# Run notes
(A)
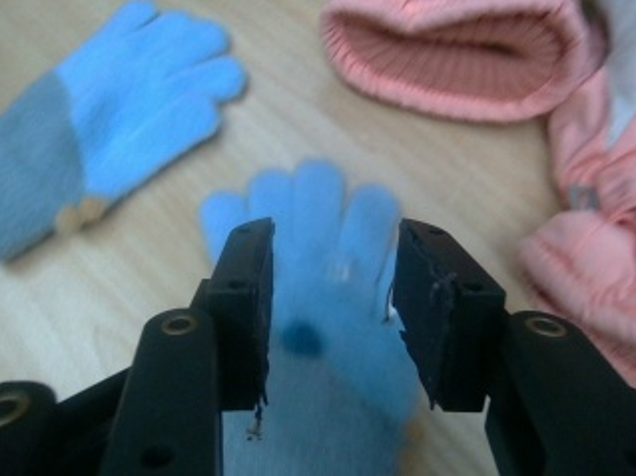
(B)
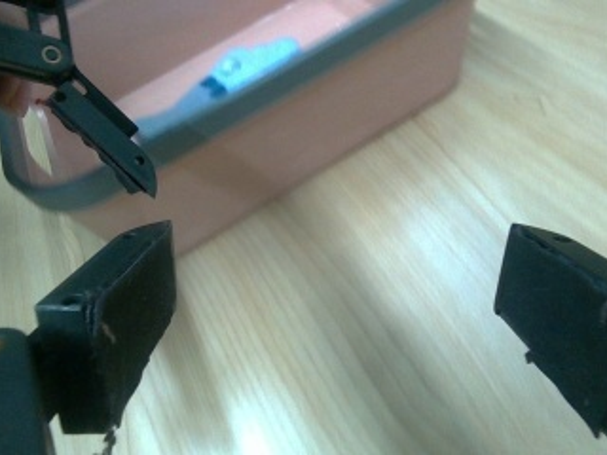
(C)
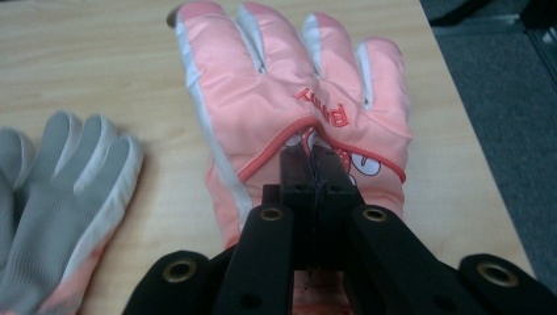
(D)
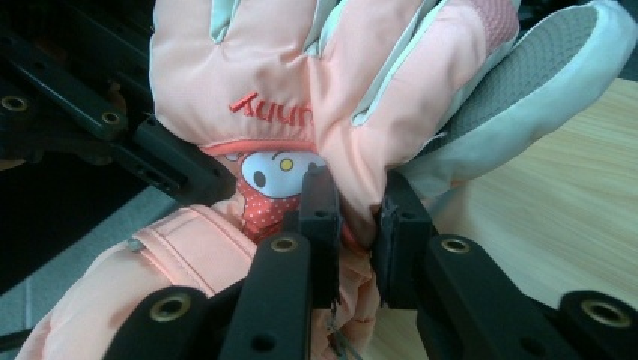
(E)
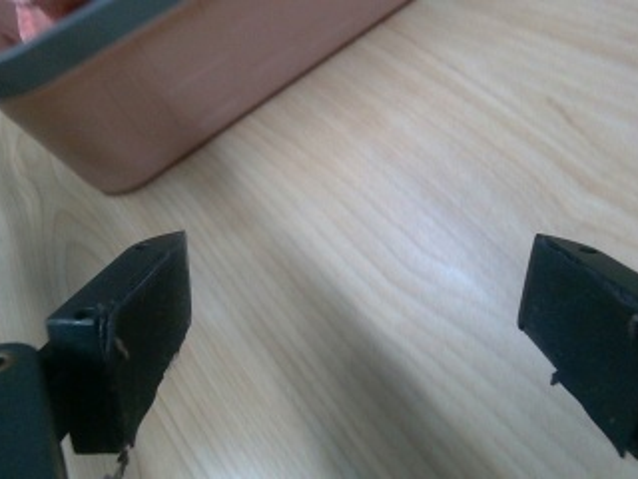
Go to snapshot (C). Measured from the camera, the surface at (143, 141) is 24.2 cm away.
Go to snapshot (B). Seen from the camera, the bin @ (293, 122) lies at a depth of 20.8 cm.
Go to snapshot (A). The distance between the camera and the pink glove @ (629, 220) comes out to 13.8 cm.
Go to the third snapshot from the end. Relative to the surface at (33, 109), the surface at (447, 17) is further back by 79.6 cm.
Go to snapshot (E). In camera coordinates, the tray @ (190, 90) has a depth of 21.6 cm.
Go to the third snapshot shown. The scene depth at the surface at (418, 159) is 20.1 cm.
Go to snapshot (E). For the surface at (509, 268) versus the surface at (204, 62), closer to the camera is the surface at (509, 268).
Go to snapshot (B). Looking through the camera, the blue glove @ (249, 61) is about 29.2 cm away.
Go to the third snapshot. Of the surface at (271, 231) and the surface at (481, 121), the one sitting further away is the surface at (481, 121).
